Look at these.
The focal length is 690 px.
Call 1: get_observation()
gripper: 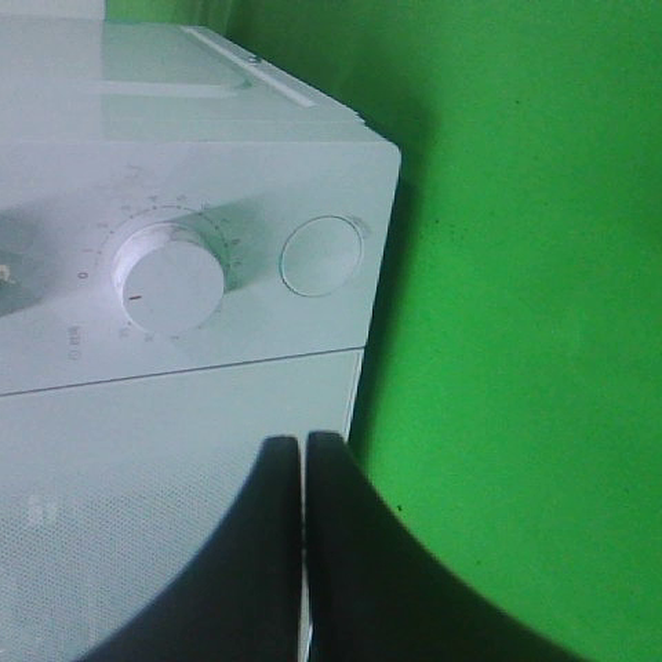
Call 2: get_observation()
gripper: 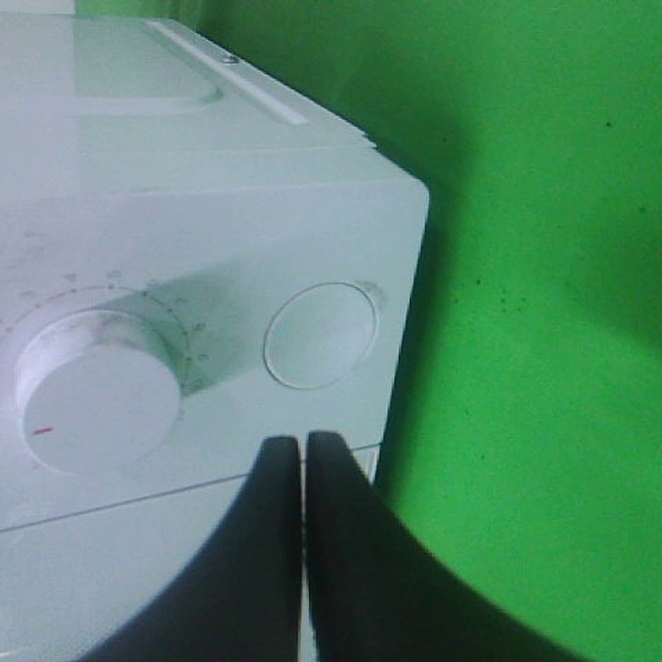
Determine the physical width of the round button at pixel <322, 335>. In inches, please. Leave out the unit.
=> 1.4
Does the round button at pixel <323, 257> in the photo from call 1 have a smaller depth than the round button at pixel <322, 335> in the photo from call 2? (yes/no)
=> no
